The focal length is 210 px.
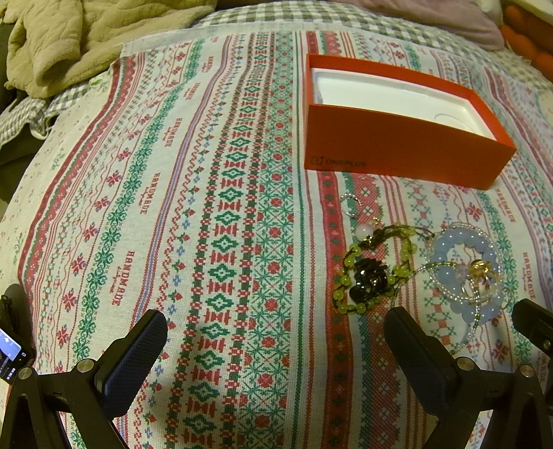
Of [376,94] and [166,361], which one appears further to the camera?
[376,94]

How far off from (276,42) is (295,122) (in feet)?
0.581

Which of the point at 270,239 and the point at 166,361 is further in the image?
the point at 270,239

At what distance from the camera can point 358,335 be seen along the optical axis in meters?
0.126

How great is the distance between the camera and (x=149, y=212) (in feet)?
0.590

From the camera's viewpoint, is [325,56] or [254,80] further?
[254,80]

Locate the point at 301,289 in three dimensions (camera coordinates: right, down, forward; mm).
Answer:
(14, 35, 143)

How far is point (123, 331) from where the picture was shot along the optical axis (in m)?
0.132

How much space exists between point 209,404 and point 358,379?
85 mm

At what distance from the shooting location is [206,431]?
10.0 cm

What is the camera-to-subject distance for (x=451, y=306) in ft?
0.420

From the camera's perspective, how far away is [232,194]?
0.179 meters

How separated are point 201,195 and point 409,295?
16.5 centimetres

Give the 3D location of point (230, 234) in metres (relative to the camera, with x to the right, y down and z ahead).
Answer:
(-0.031, 0.003, 0.163)

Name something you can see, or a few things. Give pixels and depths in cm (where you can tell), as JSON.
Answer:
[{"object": "beige quilted blanket", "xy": [86, 37]}, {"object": "open orange box", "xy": [397, 152], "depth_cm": 15.4}, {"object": "black charm", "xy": [369, 276], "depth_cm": 13.9}, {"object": "small silver ring", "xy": [351, 204]}, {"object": "pale blue bead bracelet", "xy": [463, 262]}]

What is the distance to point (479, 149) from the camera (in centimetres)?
13.3

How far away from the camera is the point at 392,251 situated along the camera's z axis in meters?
0.150

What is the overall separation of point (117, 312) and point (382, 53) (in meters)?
0.416
